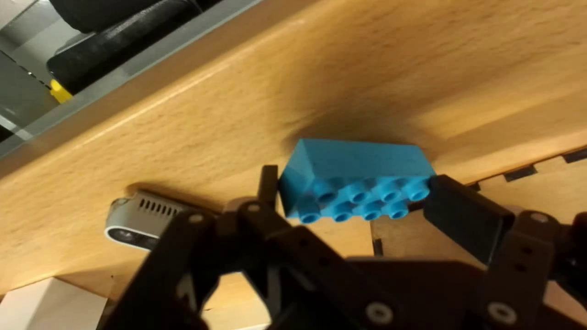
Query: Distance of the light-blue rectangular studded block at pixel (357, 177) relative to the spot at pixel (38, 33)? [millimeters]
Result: The distance separating the spot at pixel (38, 33) and the light-blue rectangular studded block at pixel (357, 177) is roughly 301 mm.
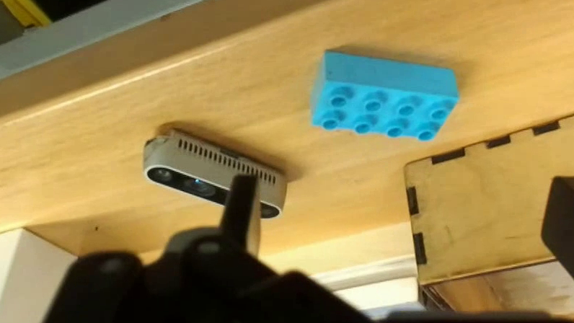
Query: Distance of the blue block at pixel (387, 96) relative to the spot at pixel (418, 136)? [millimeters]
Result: The distance separating the spot at pixel (418, 136) and the blue block at pixel (387, 96) is roughly 31 mm.
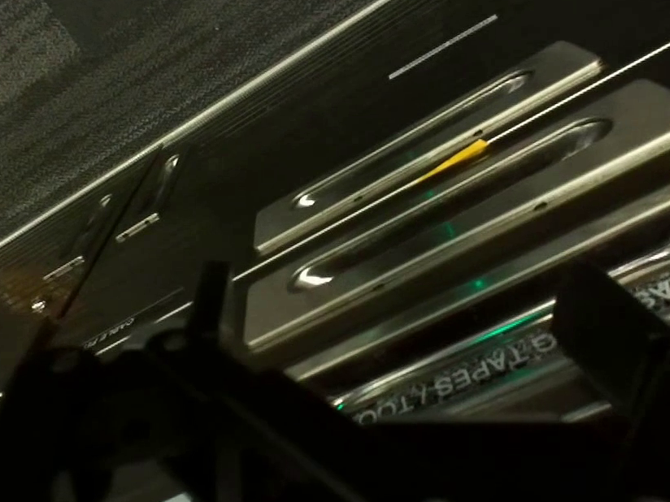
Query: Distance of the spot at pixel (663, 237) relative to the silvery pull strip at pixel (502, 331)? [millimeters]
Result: The distance separating the silvery pull strip at pixel (502, 331) and the spot at pixel (663, 237) is roughly 56 mm.
